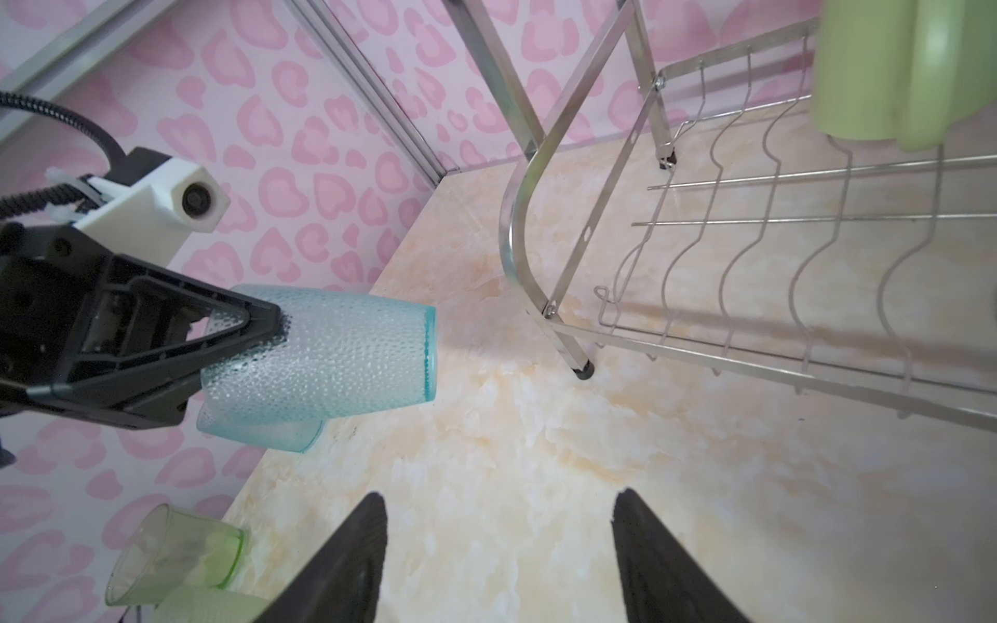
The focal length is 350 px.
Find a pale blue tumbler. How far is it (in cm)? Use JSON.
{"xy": [335, 350], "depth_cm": 18.6}
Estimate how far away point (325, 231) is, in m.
0.60
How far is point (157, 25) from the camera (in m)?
0.43
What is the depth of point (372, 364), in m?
0.19
